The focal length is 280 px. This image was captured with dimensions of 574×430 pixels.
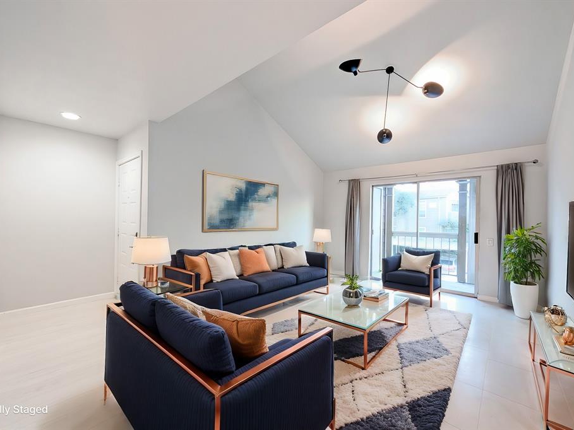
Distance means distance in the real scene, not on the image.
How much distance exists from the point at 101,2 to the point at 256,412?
2356mm

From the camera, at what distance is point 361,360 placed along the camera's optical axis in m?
2.52

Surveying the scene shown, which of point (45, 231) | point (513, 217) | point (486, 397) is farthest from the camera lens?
point (513, 217)

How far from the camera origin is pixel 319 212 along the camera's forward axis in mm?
6575

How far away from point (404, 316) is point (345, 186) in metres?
3.27

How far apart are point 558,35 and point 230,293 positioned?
4.36m

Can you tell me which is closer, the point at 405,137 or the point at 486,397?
the point at 486,397

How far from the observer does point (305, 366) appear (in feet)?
4.46

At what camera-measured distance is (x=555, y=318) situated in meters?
2.28

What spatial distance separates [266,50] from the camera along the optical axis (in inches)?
85.3

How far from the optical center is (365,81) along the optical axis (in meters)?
4.02

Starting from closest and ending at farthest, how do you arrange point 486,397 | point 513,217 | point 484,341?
1. point 486,397
2. point 484,341
3. point 513,217

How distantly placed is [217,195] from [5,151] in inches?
104

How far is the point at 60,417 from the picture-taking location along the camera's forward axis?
68.7 inches

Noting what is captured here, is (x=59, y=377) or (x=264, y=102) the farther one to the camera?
(x=264, y=102)

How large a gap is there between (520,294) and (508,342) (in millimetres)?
1095

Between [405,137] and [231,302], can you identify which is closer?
[231,302]

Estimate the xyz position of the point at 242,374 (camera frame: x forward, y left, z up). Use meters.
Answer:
(1.13, 0.18, -0.65)

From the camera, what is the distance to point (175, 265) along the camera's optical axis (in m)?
3.54

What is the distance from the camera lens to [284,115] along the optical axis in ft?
17.0

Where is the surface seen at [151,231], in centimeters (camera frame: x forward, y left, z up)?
(354, 175, -22)

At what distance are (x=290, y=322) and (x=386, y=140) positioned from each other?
2.63 metres

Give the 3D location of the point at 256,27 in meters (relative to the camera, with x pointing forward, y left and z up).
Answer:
(1.90, 0.22, 1.29)
